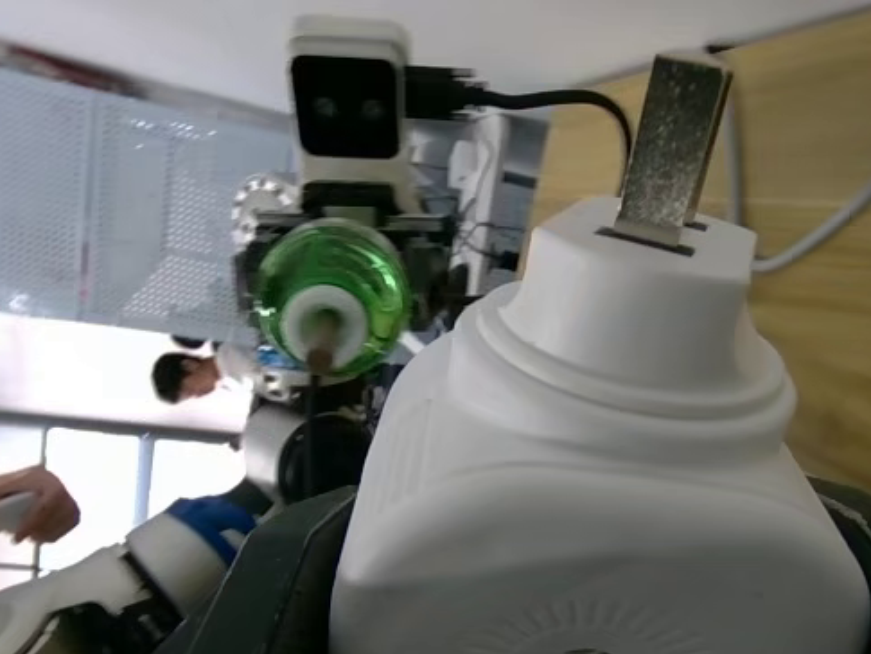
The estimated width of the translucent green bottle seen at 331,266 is 5.4 cm.
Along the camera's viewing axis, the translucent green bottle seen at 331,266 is 24.4 cm out.
